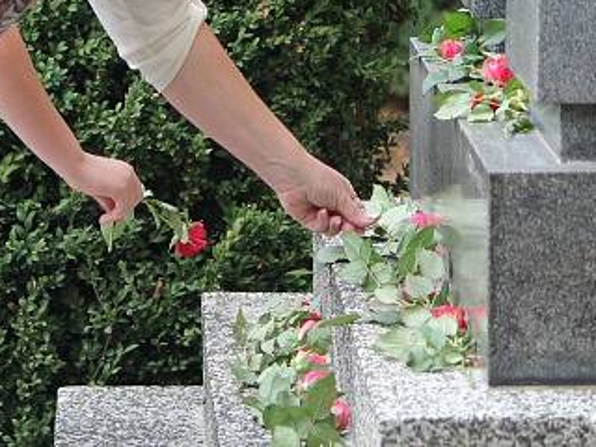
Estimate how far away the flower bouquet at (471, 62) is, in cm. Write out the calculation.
Edge pixels: (468, 10), (469, 122)
Real size ≈ 18.8 cm
Size in pixels = √((469 - 468)² + (122 - 10)²) = 112 px
Focal length ≈ 4040 px
Distance = focal length · real size / size in pixels = 4040 · 18.8 / 112 = 678.1 cm
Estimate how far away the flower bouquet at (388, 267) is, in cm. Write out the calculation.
Edge pixels: (368, 203), (473, 365)
Real size ≈ 30.3 cm
Size in pixels = √((473 - 368)² + (365 - 203)²) = 193 px
Distance = focal length · real size / size in pixels = 4040 · 30.3 / 193 = 634.3 cm
